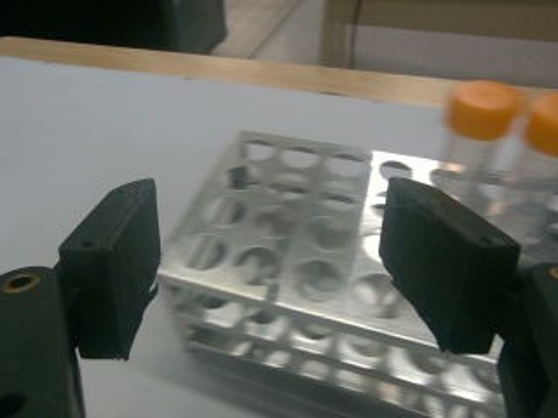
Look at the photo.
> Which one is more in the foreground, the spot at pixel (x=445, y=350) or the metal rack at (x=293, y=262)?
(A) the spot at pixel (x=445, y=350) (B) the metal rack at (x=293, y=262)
A
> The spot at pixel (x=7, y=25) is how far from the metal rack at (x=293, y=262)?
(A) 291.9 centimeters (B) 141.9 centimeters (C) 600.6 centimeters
B
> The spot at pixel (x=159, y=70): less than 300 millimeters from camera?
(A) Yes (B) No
B
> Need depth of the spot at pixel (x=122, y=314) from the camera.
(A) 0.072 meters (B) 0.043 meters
A
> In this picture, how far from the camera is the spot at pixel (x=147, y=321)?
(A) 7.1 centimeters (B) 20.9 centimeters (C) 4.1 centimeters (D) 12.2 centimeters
B
